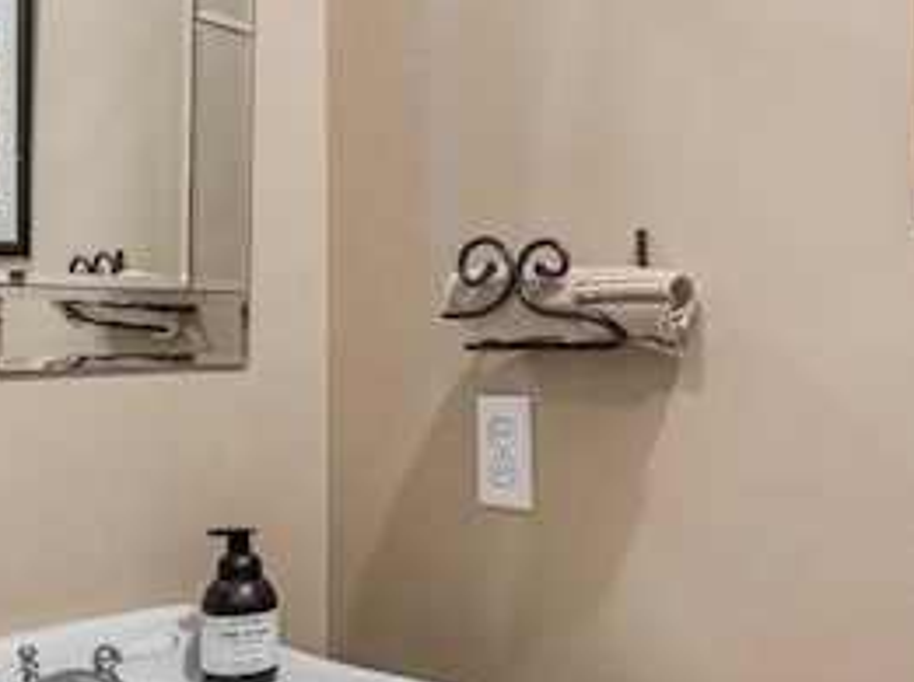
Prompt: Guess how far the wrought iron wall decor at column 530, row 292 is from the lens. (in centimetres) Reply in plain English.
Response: Roughly 129 cm from the viewpoint.

